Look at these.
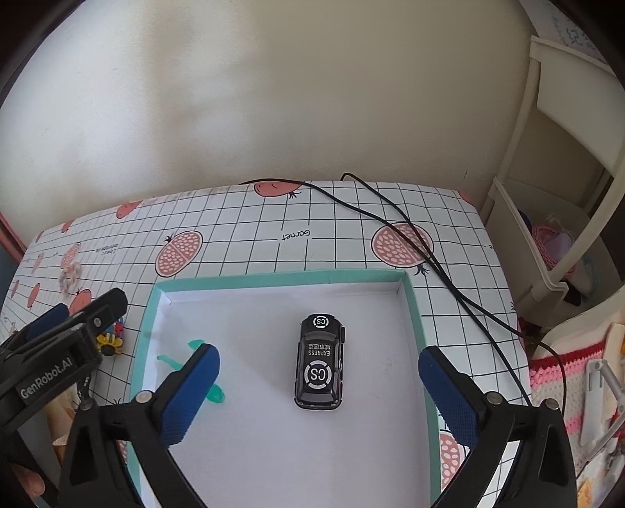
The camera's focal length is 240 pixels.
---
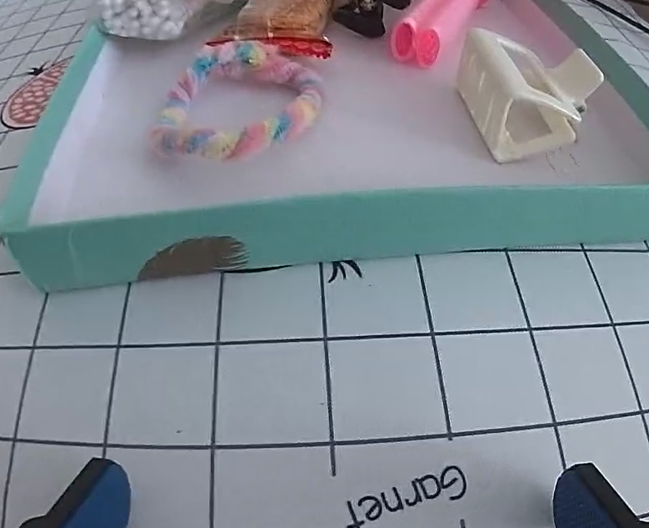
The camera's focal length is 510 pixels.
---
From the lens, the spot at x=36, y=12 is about 29.8 centimetres away.
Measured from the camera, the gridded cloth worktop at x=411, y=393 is 12.4 centimetres away.
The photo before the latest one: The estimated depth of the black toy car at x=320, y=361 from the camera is 14.8 centimetres.
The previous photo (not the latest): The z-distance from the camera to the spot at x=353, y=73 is 22.1 centimetres.
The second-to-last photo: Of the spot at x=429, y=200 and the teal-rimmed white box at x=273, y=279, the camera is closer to the teal-rimmed white box at x=273, y=279.
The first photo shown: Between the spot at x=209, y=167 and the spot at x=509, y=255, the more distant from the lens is the spot at x=209, y=167.
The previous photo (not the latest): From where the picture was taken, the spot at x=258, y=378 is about 16.6 centimetres away.
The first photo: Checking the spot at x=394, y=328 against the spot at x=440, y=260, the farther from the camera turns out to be the spot at x=440, y=260.
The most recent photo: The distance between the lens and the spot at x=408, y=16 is 20.3 centimetres.
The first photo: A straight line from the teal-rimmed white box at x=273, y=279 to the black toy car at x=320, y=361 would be 7.9 centimetres long.
